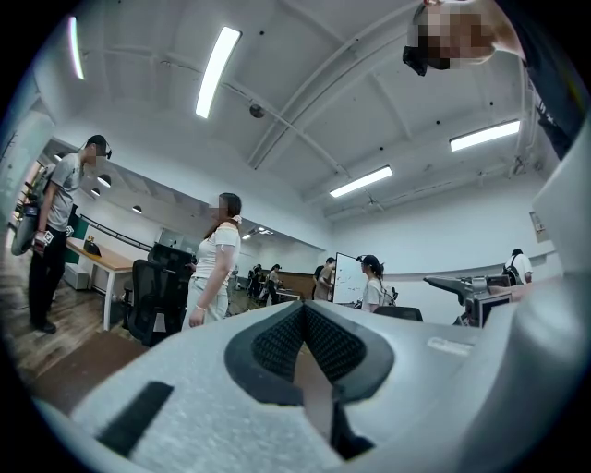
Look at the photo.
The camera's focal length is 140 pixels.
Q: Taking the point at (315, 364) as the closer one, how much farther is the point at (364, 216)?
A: Around 3.02m, I think.
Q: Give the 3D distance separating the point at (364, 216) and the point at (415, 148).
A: Close to 2.10m.
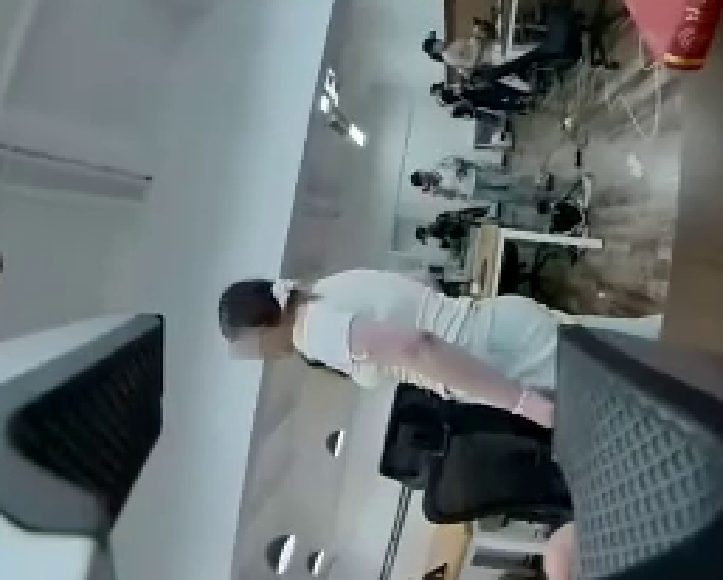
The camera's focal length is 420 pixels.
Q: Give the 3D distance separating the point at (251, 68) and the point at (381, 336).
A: Close to 2.68m.
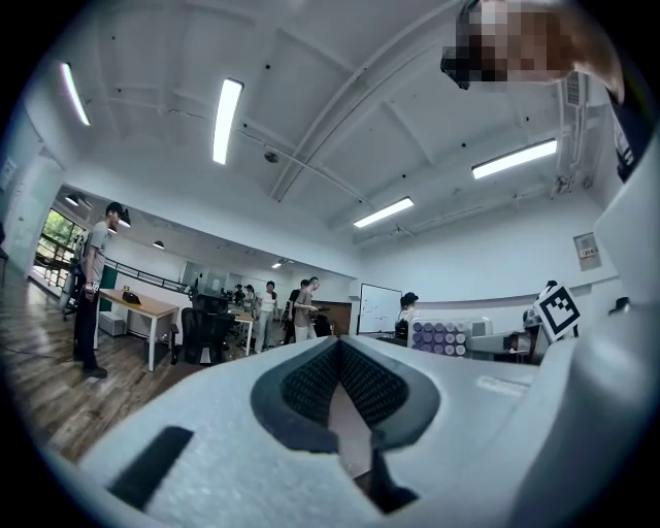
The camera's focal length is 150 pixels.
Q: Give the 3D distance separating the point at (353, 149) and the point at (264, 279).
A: Close to 4.68m.
